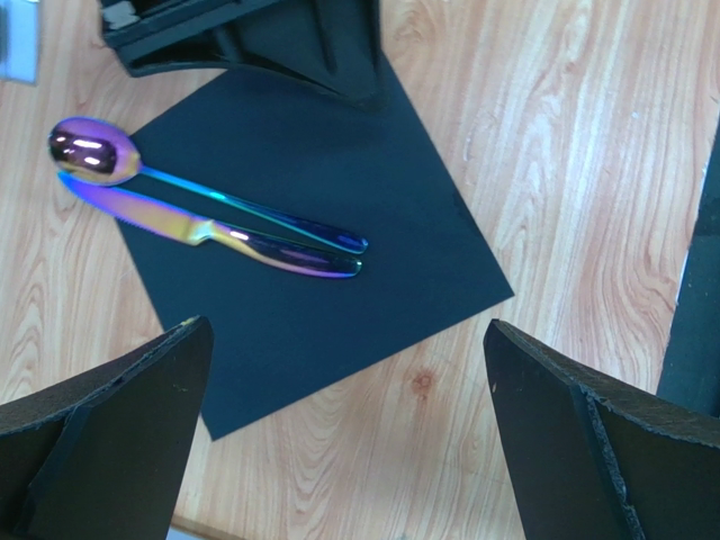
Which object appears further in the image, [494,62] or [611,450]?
[494,62]

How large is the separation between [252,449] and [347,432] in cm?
6.1

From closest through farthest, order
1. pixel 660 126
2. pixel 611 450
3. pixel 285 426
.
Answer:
pixel 611 450
pixel 660 126
pixel 285 426

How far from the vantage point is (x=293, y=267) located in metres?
0.286

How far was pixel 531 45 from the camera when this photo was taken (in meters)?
0.262

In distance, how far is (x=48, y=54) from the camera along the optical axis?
1.075ft

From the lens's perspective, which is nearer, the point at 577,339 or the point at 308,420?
the point at 577,339

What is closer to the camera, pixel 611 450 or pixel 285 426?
pixel 611 450

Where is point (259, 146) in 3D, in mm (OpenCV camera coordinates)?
(-61, -74, 294)

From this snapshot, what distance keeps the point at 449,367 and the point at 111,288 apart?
0.724ft

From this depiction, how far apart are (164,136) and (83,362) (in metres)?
0.159

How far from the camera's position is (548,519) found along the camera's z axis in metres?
0.104

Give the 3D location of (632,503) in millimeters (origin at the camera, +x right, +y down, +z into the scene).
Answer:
(41, 35, 73)

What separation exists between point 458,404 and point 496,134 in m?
0.149

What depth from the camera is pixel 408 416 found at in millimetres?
272

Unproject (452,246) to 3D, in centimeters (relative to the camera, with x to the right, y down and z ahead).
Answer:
(5.1, -1.3, 26.8)

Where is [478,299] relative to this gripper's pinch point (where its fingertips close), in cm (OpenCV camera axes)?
(6.8, -0.4, 11.6)

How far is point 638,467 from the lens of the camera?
0.236 feet

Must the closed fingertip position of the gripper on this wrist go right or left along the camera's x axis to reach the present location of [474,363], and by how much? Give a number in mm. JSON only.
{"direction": "right", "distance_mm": 66}

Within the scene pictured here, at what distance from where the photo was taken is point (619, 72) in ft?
0.829

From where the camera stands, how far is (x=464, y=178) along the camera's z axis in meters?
0.268

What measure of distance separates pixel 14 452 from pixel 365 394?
8.90 inches

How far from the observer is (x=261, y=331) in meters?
0.291

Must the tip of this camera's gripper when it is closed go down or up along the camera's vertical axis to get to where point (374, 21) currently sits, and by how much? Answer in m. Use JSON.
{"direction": "up", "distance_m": 0.125}

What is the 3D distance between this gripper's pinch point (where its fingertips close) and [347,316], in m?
0.131

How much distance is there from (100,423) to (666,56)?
0.961 ft

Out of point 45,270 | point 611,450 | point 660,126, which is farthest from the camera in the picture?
point 45,270
